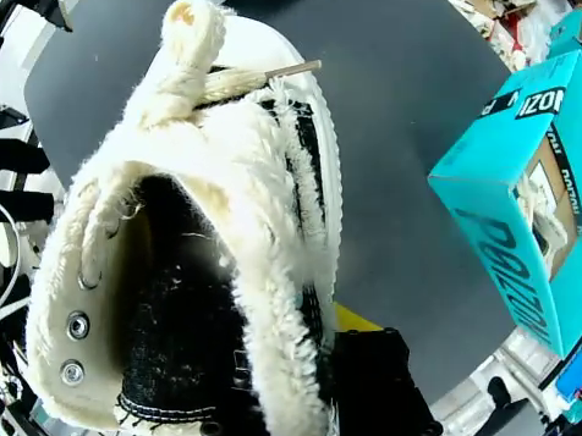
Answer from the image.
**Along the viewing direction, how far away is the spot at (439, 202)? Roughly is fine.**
approximately 12 inches

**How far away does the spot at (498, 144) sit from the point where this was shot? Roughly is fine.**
approximately 8 inches

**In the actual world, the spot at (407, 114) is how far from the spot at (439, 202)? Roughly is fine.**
approximately 5 inches

